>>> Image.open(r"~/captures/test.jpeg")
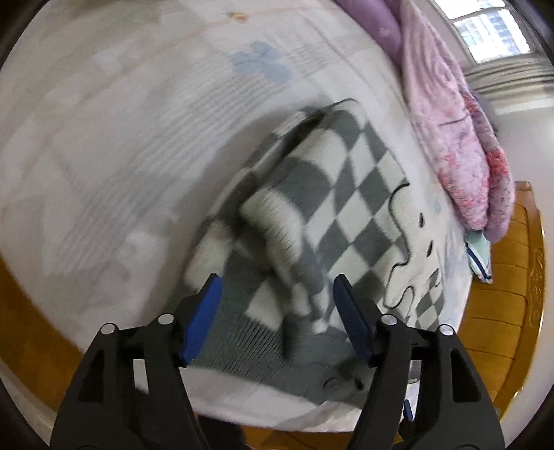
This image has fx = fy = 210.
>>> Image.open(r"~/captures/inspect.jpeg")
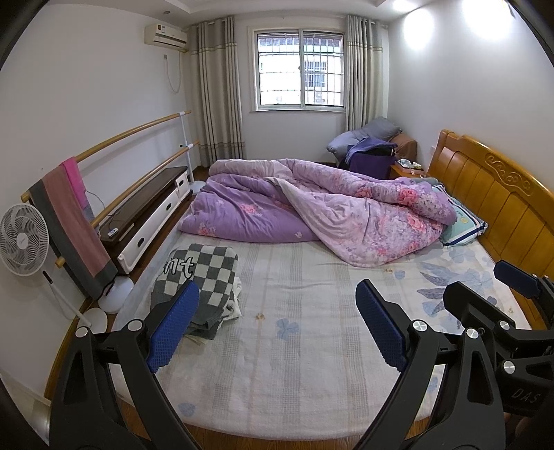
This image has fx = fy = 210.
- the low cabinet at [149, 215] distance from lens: 1759 mm
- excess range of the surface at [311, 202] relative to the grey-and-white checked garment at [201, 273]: 434 mm
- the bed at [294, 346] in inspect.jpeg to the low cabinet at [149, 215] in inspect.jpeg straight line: 1767 mm
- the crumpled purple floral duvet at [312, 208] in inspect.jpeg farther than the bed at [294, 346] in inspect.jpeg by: 458 mm
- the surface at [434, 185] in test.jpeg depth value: 496 mm
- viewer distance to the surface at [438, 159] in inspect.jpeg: 1480 mm
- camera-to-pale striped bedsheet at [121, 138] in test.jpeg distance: 158 mm
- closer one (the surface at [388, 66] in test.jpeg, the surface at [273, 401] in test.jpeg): The surface at [273, 401] in test.jpeg
